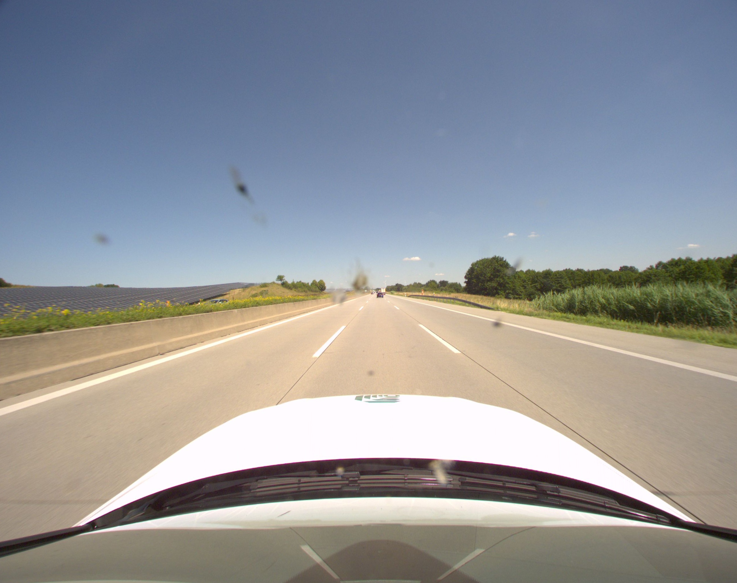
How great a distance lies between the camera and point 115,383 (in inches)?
189

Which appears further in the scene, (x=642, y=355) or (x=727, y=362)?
(x=642, y=355)

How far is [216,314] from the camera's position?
1005 centimetres

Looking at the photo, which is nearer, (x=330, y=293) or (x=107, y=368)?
(x=107, y=368)

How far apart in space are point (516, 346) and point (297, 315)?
14887 millimetres

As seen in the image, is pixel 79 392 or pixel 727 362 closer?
pixel 79 392

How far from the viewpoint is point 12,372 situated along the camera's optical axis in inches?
171

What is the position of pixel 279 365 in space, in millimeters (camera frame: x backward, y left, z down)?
(-5818, 1980, 1574)

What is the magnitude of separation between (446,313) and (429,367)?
13.6 m

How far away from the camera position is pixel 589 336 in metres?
8.63

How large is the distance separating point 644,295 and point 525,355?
478 inches

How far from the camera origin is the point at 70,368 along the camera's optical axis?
512 cm

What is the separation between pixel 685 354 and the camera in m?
6.22

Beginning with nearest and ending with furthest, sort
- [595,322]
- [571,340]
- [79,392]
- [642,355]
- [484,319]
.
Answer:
[79,392], [642,355], [571,340], [595,322], [484,319]

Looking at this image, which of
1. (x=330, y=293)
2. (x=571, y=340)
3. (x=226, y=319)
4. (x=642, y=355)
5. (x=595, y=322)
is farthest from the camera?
(x=330, y=293)

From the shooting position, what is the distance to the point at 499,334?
931 centimetres

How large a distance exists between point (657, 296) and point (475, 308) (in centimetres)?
1136

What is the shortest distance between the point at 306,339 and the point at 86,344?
503cm

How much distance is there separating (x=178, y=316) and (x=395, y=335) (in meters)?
6.81

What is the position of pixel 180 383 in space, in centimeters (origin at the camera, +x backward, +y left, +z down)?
(-479, 336, 160)

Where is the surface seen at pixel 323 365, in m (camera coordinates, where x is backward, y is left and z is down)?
(-5.75, 1.05, 1.56)

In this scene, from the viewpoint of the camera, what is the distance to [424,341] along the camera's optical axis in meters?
8.39

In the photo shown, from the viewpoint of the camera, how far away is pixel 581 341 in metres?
7.86
